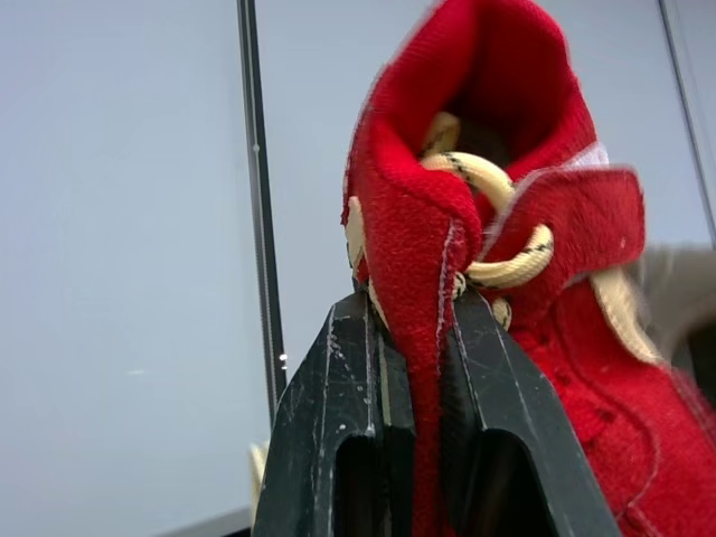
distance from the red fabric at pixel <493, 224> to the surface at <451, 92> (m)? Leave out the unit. 0.029
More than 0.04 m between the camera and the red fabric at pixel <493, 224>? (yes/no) Yes
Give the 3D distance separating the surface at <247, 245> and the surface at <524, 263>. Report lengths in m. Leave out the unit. 0.694
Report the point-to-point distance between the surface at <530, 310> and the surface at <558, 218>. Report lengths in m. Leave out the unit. 0.020
